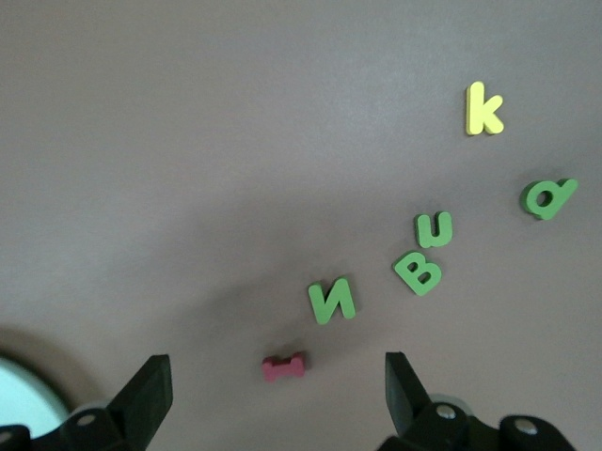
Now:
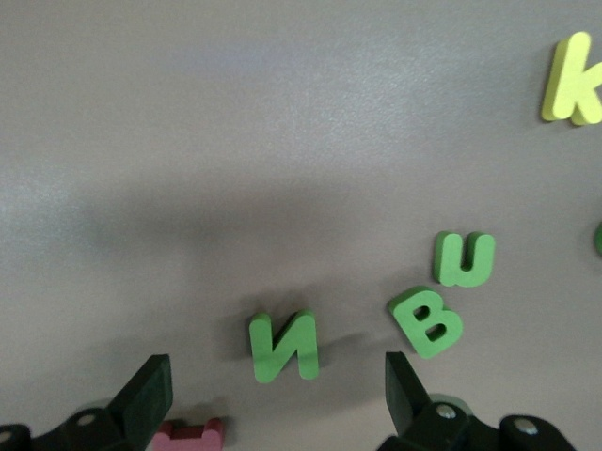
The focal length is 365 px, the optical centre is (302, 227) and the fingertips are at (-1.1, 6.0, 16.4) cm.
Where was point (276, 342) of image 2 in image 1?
[326, 298]
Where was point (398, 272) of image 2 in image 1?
[394, 244]
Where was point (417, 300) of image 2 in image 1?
[408, 259]
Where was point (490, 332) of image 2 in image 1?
[461, 273]
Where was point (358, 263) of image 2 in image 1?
[369, 242]
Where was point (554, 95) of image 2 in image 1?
[469, 120]
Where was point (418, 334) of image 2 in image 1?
[413, 281]
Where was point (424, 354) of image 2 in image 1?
[420, 293]
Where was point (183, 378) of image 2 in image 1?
[272, 328]
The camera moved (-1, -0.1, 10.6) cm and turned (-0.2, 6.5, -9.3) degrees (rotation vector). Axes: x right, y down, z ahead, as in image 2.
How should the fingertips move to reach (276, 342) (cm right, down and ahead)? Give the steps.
Same point in image 1: (326, 298)
Lens distortion: small
Corrected for the turn = (326, 298) rotated by (0.2, -6.5, 9.3) degrees = (273, 296)
Parallax in y = 296 - 342 = -46 px
Pixels from centre = 296 - 227 = 69 px
Depth = (focal length * move down - pixels from centre * move ahead) / parallax = (365 * (-0.1) - 69 * 10.6) / (-46) = (-36.5 - 731.4) / (-46) = -767.9 / (-46) = 16.7 cm
Right of the camera = (x - centre x) * depth / focal length = (276 - 302) * 16.7 / 365 = -1.2 cm
Down from the camera = (y - centre y) * depth / focal length = (342 - 227) * 16.7 / 365 = 5.3 cm
From the fingertips = (right, down, depth) - fingertips = (-1.2, 5.3, 16.7) - (-1.1, 6.0, 16.4) = (-0.1, -0.7, 0.3) cm
If I closed now, would that point be between the fingertips? yes
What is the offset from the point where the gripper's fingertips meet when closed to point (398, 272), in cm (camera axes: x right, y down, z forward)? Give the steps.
Same point in image 1: (394, 244)
Lens distortion: small
Corrected for the turn = (394, 244) rotated by (0.2, -6.5, 9.3) degrees = (347, 253)
Parallax in x = 347 - 398 = -51 px
Pixels from centre = 347 - 302 = 45 px
Depth = (focal length * move right - pixels from centre * move ahead) / parallax = (365 * (-1) - 45 * 10.6) / (-51) = (-365 - 477) / (-51) = -842 / (-51) = 16.5 cm
Right of the camera = (x - centre x) * depth / focal length = (398 - 302) * 16.5 / 365 = 4.3 cm
Down from the camera = (y - centre y) * depth / focal length = (272 - 227) * 16.5 / 365 = 2.0 cm
From the fingertips = (right, down, depth) - fingertips = (4.3, 2.0, 16.5) - (-1.1, 6.0, 16.4) = (5.4, -4.0, 0.1) cm
If I closed now, would that point be between the fingertips? no
